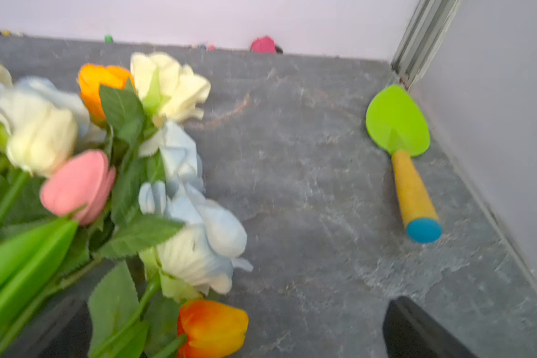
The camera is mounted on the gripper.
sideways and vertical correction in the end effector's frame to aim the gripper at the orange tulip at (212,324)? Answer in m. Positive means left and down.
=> (0.013, 0.081)
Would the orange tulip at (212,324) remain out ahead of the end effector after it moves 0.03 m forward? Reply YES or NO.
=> YES
